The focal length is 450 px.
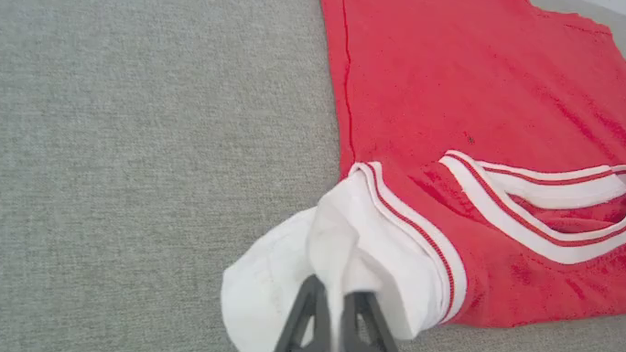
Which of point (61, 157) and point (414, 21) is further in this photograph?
point (414, 21)

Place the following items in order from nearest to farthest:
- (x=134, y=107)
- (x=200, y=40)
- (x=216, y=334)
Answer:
(x=216, y=334) < (x=134, y=107) < (x=200, y=40)

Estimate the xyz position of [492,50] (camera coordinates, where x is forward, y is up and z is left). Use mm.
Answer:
(348, 96, -138)

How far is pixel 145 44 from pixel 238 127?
0.209ft

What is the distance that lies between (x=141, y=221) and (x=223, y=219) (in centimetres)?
3.2

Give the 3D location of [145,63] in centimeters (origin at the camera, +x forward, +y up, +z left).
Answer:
(22.8, 5.3, 8.0)

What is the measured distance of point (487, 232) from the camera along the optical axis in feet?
0.71

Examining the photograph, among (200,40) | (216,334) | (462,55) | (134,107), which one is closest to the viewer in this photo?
(216,334)

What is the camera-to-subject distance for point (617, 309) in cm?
24.9

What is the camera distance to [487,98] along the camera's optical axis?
12.06 inches

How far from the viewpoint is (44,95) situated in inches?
7.93

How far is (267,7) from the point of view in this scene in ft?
0.94

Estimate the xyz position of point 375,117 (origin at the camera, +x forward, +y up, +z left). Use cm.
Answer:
(25.2, 3.2, -3.5)

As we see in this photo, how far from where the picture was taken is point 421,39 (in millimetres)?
320

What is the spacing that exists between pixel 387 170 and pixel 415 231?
0.05 meters

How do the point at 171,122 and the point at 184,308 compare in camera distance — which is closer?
the point at 184,308

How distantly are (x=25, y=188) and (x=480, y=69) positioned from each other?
285 mm

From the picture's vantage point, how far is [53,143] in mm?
190

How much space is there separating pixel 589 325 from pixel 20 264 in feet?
0.93

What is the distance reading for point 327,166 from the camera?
227 millimetres

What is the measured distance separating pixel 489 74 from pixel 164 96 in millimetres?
227

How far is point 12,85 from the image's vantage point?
7.88 inches

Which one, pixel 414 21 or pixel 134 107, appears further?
pixel 414 21
